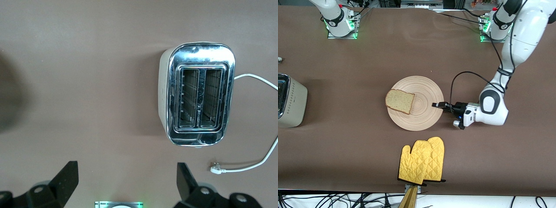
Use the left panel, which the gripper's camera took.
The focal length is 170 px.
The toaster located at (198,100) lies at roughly 39.7 cm from the camera.
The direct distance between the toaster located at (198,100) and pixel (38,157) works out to 59.0 cm.
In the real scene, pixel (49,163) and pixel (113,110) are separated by 32.2 cm, point to point.
